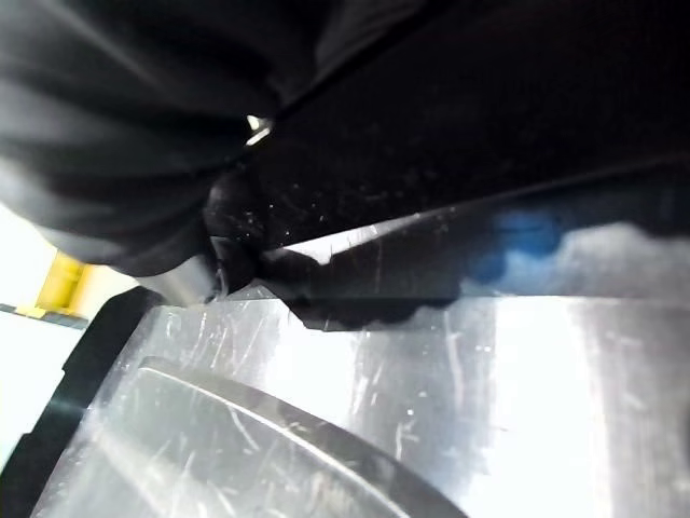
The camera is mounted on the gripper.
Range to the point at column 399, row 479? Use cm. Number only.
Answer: 8
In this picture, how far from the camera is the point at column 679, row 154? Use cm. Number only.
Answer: 7
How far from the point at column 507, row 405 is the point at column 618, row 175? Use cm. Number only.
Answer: 5
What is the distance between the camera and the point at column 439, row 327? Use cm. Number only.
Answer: 9
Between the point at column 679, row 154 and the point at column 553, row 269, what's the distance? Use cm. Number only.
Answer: 3
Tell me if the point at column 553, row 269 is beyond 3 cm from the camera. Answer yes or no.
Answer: yes
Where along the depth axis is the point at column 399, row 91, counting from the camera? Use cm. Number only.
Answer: 7
